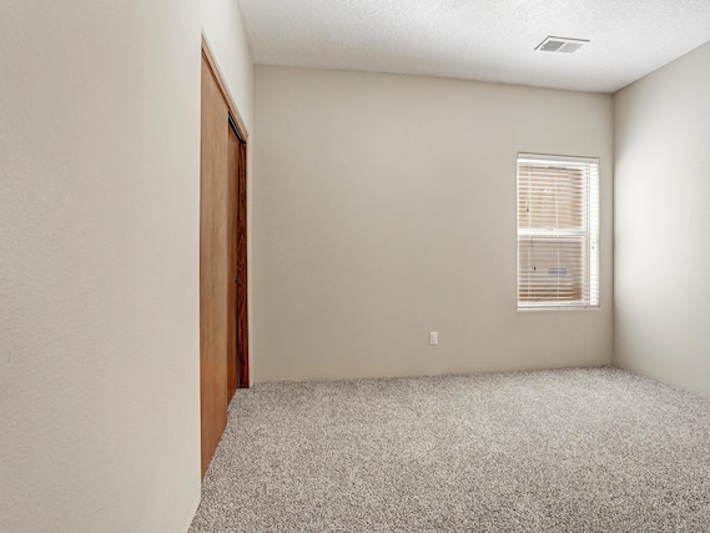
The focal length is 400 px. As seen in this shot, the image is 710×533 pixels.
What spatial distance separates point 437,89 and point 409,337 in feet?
7.45

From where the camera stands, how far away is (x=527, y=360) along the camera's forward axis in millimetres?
3711

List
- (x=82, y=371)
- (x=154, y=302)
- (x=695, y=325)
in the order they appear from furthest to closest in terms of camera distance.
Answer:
1. (x=695, y=325)
2. (x=154, y=302)
3. (x=82, y=371)

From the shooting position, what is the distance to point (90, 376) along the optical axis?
85 centimetres

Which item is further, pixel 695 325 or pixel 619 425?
pixel 695 325

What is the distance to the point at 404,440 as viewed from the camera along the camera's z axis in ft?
7.46

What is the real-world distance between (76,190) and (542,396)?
3189 millimetres

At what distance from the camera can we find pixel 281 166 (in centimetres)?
339

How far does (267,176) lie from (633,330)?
361 cm

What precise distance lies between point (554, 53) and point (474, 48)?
0.66 meters

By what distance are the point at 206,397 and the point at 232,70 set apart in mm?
1956

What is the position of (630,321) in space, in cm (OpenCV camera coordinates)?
(259, 51, 366)

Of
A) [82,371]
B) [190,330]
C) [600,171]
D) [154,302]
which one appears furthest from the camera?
[600,171]

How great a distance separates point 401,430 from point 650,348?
2565 millimetres

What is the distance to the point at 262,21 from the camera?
283 centimetres

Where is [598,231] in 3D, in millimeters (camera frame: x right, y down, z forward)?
(2402, -345, 3848)

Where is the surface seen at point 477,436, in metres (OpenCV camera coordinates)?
(0.72, 1.00, 2.32)

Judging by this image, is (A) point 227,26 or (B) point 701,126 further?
(B) point 701,126

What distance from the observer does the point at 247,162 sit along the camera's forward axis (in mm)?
3227

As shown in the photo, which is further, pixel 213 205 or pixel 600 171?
pixel 600 171

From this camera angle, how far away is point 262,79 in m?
3.39

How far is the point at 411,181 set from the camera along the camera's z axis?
11.6ft

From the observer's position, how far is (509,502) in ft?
5.46
